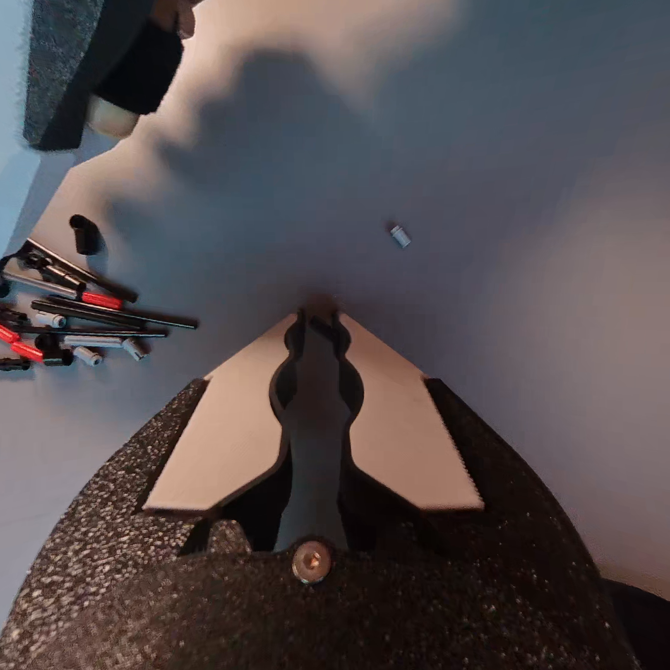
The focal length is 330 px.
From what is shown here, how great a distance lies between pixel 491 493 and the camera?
6.6cm

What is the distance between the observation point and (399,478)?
0.225 ft

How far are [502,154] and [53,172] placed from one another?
185 millimetres

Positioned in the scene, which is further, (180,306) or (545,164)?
(545,164)

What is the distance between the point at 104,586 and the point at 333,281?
132mm

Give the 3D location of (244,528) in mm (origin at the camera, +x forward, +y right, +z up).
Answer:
(68, -19, -41)

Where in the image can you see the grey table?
(505, 362)

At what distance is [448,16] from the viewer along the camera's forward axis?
17.8 centimetres

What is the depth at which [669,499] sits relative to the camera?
161 mm

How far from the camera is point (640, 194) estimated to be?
0.583ft

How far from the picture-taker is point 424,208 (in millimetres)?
167

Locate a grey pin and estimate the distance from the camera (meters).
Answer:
[400,235], 0.158 meters

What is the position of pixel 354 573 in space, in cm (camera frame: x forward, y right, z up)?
(4.9, 0.3, -3.6)

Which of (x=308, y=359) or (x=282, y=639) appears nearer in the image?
(x=282, y=639)

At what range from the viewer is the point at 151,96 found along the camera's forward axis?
0.311 feet

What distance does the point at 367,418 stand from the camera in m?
0.08

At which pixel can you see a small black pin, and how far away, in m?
(320,326), 0.154 m

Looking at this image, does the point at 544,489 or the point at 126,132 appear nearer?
the point at 544,489

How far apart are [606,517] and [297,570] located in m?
0.18

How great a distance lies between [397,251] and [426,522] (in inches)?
4.99
